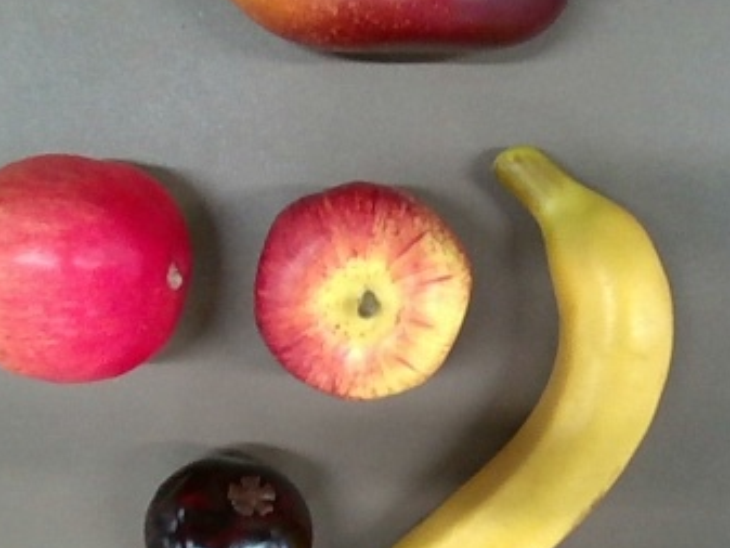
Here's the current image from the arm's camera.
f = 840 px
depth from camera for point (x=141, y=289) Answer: 264 mm.
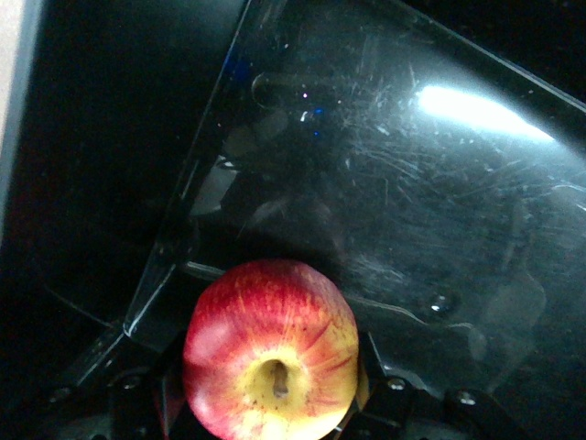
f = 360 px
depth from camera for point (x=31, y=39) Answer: 62 mm.
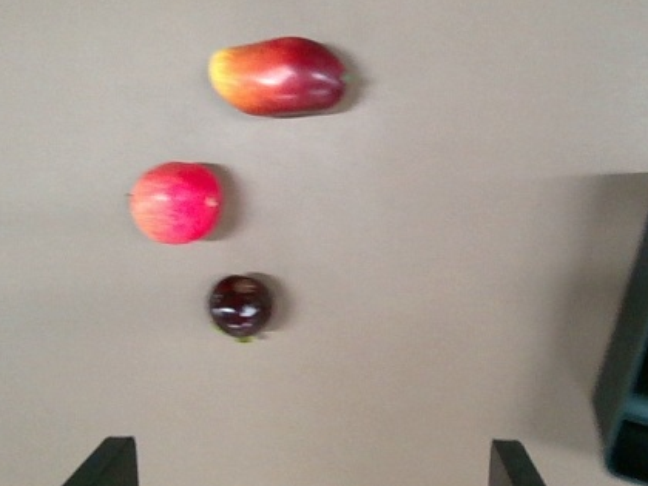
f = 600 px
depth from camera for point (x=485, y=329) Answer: 545 mm.
